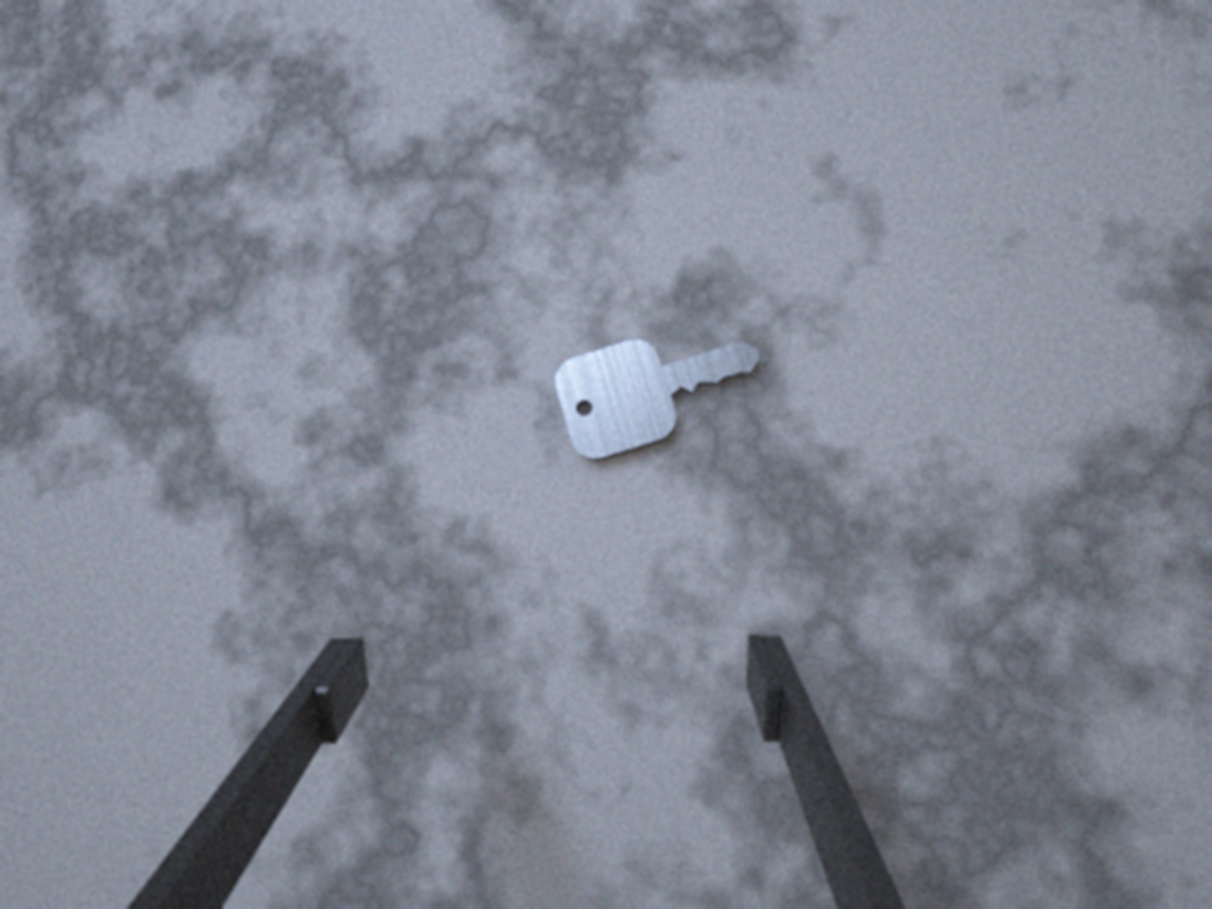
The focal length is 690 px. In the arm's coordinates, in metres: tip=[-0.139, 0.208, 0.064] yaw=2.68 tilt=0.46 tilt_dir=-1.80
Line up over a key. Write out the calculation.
Key: at (637, 392)
Going straight down, the gripper lands at: (590, 640)
Offset right in the image ≈ 0.011 m
Offset up in the image ≈ 0.056 m
Image right, in the arm's axes = (cos(yaw), sin(yaw)) = (cos(2.68), sin(2.68)) = (-0.895, 0.445)
Image up, in the arm's axes = (-sin(yaw), cos(yaw)) = (-0.445, -0.895)
Move = offset right × image right + offset up × image up = 0.011 × (-0.895, 0.445) + 0.056 × (-0.445, -0.895) = (-0.035, -0.045) m
Goal = tip + move = (-0.139, 0.208) + (-0.035, -0.045) = (-0.174, 0.163) m
Distance to move = √((-0.035)² + (-0.045)²) = 0.057 m
Lined up to begin with (within 0.02 m)? 0.057 ≥ 0.02, so no
